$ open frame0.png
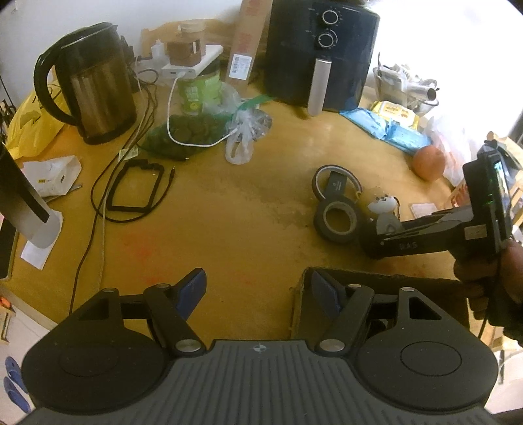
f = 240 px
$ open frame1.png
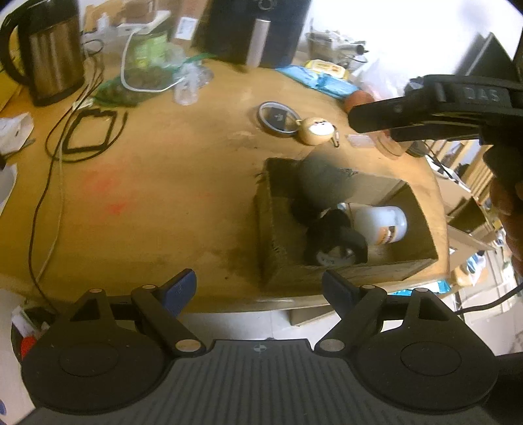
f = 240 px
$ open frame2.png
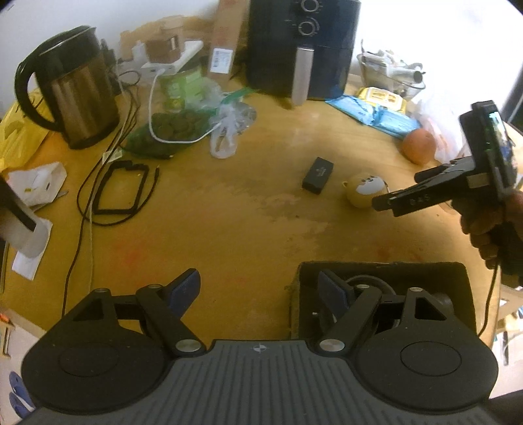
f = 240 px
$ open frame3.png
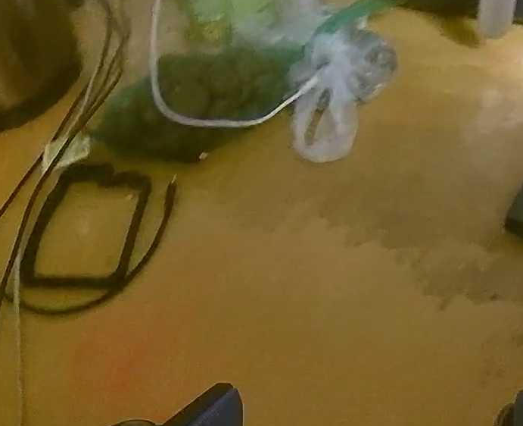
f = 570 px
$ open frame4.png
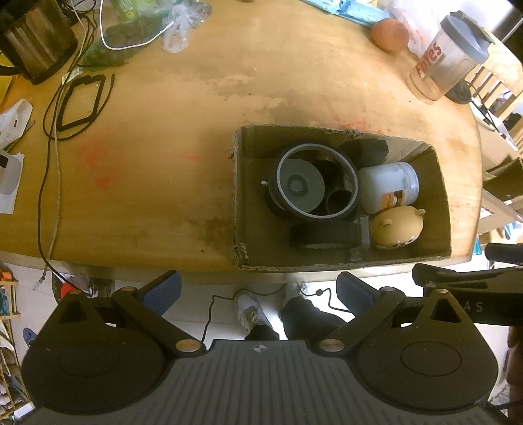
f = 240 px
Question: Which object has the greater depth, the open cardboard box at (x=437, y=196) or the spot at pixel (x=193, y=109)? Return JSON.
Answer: {"value": "spot at pixel (x=193, y=109)"}

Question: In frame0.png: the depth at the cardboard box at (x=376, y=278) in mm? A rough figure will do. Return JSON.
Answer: {"value_mm": 243}

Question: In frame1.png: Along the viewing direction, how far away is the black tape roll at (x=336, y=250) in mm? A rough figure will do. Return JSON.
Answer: {"value_mm": 253}

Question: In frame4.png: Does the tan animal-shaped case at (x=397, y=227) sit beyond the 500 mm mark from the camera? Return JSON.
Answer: {"value": false}

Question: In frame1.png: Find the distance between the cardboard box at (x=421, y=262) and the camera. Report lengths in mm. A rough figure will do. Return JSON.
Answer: {"value_mm": 253}

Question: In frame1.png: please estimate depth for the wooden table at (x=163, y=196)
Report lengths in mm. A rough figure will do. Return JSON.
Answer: {"value_mm": 299}

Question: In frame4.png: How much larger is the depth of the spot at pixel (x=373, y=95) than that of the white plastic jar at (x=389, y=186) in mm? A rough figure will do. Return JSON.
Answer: {"value_mm": 91}

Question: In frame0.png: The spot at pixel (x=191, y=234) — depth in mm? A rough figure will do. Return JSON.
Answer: {"value_mm": 340}

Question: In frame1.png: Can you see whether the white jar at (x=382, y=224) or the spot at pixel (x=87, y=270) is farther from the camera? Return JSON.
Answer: {"value": "white jar at (x=382, y=224)"}

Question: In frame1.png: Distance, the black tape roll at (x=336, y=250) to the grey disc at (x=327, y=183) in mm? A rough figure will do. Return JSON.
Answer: {"value_mm": 83}

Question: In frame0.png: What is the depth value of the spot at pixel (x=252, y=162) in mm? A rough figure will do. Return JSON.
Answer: {"value_mm": 428}

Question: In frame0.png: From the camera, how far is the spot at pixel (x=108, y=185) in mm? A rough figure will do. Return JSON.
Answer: {"value_mm": 378}

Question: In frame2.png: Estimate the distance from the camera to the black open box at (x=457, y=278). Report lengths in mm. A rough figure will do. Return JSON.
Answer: {"value_mm": 235}

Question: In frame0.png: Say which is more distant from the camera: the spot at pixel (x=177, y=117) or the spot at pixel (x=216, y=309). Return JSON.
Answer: {"value": "spot at pixel (x=177, y=117)"}

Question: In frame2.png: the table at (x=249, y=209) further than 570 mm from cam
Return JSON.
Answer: {"value": false}

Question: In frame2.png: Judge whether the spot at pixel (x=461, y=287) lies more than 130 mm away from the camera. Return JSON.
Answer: {"value": true}

